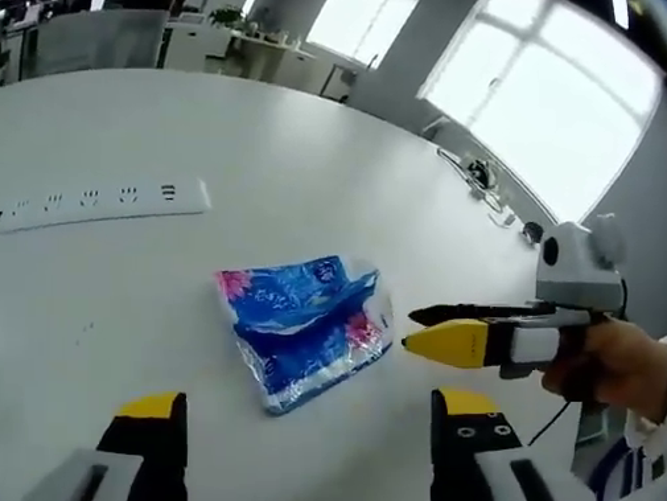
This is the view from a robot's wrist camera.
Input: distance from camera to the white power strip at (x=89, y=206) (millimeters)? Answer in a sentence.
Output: The distance from the camera to the white power strip at (x=89, y=206) is 181 mm.
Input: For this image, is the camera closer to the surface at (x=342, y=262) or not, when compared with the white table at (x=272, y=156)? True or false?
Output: true
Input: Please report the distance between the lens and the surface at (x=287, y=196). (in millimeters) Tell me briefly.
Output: The depth of the surface at (x=287, y=196) is 329 mm.
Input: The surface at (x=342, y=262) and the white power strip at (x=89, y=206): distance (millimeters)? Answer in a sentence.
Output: The distance of the surface at (x=342, y=262) from the white power strip at (x=89, y=206) is about 257 mm.
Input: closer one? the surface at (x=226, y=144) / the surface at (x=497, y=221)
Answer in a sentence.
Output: In the comparison between the surface at (x=226, y=144) and the surface at (x=497, y=221), the closer to the camera is the surface at (x=226, y=144).
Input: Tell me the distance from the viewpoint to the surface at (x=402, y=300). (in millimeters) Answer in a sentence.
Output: In camera coordinates, the surface at (x=402, y=300) has a depth of 295 mm.
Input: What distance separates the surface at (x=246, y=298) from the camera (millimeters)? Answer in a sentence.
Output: From the viewpoint of this photo, the surface at (x=246, y=298) is 196 mm away.
